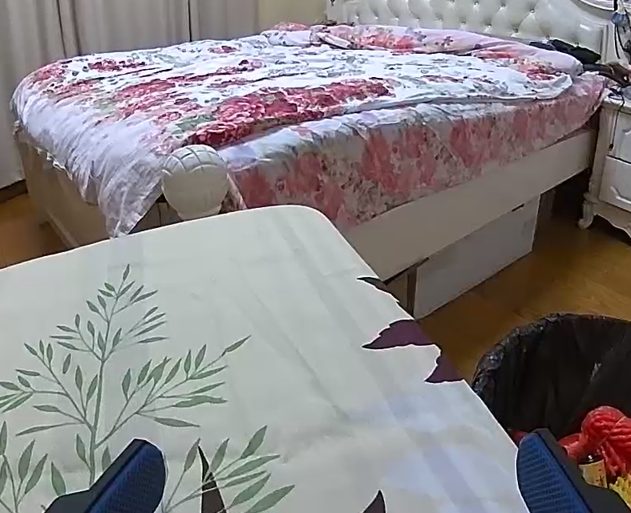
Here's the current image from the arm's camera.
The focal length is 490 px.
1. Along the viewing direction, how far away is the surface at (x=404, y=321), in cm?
Maybe 31.9 cm.
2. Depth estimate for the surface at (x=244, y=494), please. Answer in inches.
It's 8.0 in away.
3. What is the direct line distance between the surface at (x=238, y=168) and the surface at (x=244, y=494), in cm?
Roughly 57.4 cm.
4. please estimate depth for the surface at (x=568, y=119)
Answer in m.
1.422 m from the camera.
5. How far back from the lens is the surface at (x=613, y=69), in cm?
I'd estimate 164.5 cm.
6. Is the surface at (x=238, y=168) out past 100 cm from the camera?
no
